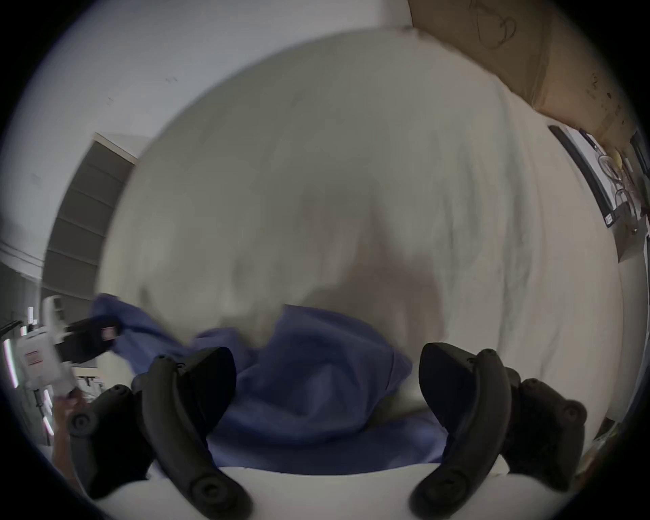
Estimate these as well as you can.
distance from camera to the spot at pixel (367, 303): 0.12 m.
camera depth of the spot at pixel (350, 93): 0.17 m.
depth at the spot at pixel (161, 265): 0.20 m.
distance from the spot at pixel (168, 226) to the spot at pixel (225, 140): 0.15 m.
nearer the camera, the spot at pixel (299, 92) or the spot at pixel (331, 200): The spot at pixel (331, 200).
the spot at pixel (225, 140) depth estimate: 0.22 m.
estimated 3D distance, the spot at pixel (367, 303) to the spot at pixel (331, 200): 0.08 m.
